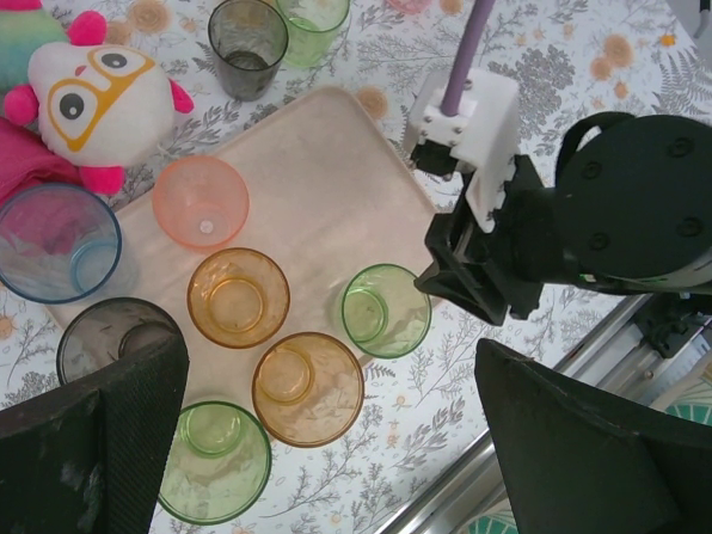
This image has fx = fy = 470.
To be in line with the plush toy near (103,102), the fingertips should slide 190mm left.
To line the gripper up with the beige tray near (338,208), it needs to move 9mm right.
Measured along the approach axis, the fingertips are short of the beige tray by 309mm.
